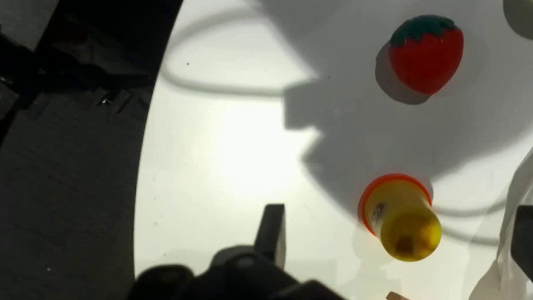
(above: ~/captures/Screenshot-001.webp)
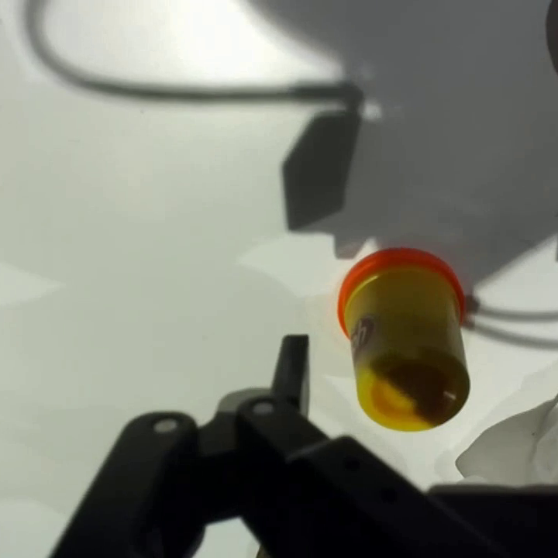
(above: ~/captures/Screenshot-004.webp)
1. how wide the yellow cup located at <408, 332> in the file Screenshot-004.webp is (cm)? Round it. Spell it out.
four centimetres
